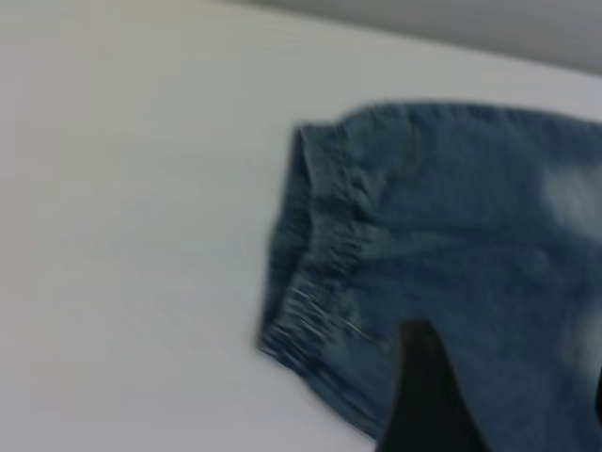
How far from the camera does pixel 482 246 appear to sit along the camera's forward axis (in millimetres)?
519

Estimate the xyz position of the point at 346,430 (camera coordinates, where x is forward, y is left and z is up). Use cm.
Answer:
(44.0, -3.0, -15.1)

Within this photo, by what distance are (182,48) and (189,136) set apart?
110 mm

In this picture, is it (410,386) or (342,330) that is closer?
(410,386)

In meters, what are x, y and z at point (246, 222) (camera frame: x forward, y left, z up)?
(0.502, 0.053, 0.009)

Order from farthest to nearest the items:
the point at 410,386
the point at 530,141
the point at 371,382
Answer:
the point at 530,141 > the point at 371,382 > the point at 410,386

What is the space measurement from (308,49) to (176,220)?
0.259m

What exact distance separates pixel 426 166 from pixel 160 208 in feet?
0.830

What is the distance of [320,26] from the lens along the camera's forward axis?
0.647 metres

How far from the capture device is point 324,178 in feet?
1.698

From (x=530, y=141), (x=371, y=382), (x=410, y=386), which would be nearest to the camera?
(x=410, y=386)

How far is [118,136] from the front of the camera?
0.518m

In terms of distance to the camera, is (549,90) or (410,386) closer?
(410,386)

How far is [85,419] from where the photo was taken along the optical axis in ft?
1.316

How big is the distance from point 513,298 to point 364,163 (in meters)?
0.180

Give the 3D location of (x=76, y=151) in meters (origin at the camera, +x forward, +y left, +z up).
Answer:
(0.501, 0.199, 0.070)

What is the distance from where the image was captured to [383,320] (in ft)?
1.525

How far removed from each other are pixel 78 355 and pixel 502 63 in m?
0.554

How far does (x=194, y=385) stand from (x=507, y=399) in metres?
0.246

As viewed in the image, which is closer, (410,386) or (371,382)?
(410,386)

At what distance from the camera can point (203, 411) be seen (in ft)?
1.378

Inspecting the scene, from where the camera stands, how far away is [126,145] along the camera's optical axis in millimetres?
514

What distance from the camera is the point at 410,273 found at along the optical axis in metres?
0.486
